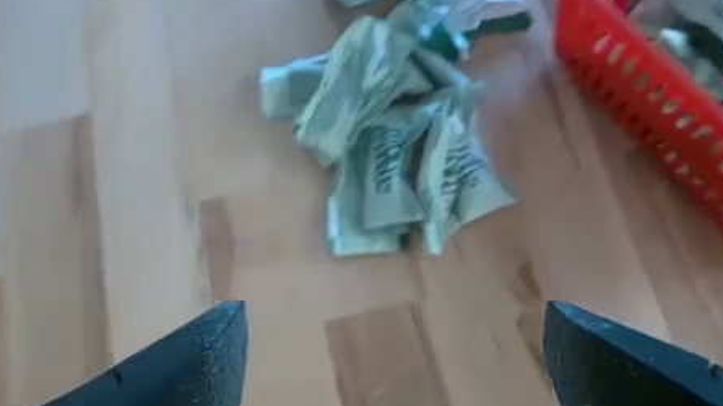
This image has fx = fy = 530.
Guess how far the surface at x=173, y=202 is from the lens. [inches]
9.4
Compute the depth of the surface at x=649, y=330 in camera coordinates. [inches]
8.3
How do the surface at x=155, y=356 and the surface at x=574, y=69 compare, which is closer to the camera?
surface at x=155, y=356
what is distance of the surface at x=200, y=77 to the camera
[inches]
10.3
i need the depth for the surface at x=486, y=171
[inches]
8.9
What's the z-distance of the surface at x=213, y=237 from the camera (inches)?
9.2
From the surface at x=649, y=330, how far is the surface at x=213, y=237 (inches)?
7.3
